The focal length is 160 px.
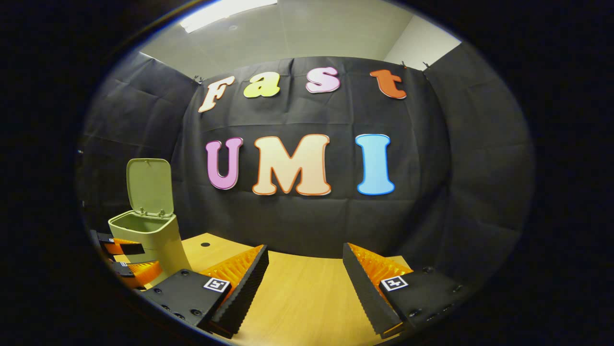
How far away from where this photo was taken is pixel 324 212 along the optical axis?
66.6cm

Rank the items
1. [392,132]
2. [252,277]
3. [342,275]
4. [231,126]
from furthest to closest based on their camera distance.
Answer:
[231,126] > [392,132] > [342,275] > [252,277]

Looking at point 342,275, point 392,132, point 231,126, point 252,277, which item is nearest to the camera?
point 252,277

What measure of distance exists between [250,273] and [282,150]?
671 millimetres

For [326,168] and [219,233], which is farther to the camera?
[219,233]

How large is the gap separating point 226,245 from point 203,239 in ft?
0.576

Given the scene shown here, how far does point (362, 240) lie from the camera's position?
0.640 meters

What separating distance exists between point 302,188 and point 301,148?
0.671 ft

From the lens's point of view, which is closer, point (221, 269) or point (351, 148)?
point (221, 269)

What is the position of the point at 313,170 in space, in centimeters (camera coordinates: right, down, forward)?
(4.5, -8.8, 67.2)

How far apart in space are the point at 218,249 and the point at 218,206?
273 millimetres

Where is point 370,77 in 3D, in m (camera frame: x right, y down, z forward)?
(0.387, -0.733, 0.642)

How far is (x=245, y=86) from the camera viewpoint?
767mm

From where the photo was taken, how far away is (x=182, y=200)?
84.0 cm

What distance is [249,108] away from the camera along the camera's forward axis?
75.7 centimetres

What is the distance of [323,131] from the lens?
2.223 feet

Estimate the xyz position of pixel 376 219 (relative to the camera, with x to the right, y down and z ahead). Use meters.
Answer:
(0.315, 0.154, 0.623)

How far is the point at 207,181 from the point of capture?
778mm

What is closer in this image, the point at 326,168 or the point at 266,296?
the point at 266,296

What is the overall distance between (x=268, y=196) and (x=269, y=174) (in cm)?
11.9

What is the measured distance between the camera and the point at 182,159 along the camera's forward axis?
0.857 m

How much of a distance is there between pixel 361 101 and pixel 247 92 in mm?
670

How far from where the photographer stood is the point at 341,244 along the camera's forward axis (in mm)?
661
